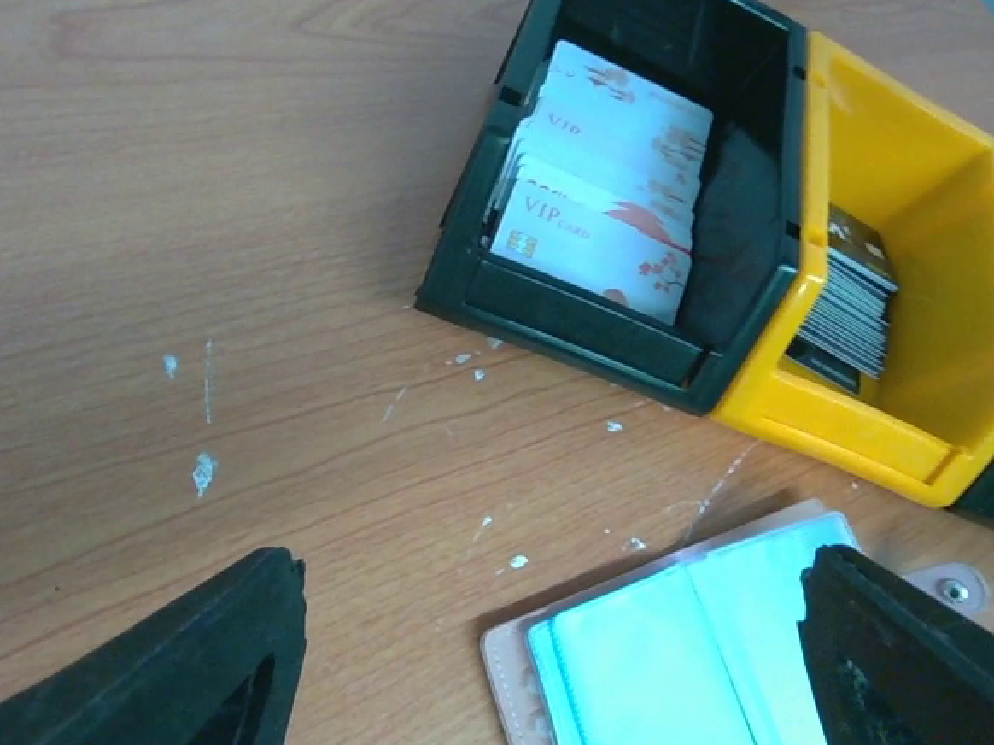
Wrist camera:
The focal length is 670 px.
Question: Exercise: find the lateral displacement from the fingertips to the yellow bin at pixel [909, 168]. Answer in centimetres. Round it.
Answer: right 18 cm

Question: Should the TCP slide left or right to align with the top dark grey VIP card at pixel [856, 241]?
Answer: right

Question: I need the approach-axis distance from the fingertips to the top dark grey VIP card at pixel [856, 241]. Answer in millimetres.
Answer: approximately 270 mm

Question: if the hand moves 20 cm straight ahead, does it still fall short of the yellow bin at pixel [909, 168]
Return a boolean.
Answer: true

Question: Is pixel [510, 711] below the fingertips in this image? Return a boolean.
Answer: true

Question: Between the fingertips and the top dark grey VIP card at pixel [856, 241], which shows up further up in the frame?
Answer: the top dark grey VIP card at pixel [856, 241]

